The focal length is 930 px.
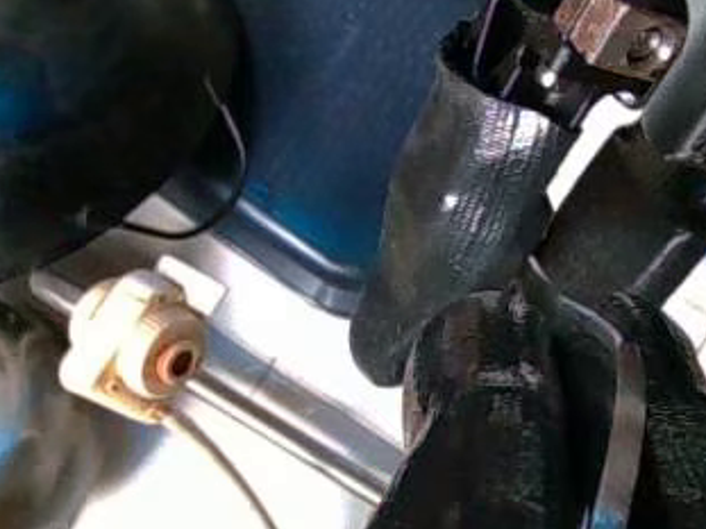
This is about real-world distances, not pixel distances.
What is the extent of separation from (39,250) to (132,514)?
20.3 centimetres

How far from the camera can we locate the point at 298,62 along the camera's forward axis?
0.623 metres

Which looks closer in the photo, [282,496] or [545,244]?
[545,244]

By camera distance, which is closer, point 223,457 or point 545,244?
point 545,244

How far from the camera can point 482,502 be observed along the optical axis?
59 millimetres

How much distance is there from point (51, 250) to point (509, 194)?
1.353ft

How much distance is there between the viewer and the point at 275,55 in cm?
62.5

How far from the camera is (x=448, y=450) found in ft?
0.213

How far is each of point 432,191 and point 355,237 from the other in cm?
45.4

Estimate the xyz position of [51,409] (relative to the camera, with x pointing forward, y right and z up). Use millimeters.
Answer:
(540, -166, -81)

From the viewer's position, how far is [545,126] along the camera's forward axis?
5.25 inches

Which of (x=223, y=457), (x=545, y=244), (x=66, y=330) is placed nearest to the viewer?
(x=545, y=244)

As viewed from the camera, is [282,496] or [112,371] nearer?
[112,371]

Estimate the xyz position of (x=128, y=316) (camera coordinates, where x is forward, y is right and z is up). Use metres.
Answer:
(0.436, -0.101, -0.024)

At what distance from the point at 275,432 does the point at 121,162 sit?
7.76 inches

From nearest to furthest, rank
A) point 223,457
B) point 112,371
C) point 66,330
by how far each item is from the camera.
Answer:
1. point 112,371
2. point 223,457
3. point 66,330

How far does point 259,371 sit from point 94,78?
0.220 meters

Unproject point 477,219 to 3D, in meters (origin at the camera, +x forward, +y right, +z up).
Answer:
(0.147, 0.020, 0.007)

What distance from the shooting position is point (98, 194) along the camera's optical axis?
20.31 inches

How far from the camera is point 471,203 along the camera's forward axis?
0.146 metres

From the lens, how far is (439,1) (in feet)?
2.052

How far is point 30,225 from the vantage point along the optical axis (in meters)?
0.508
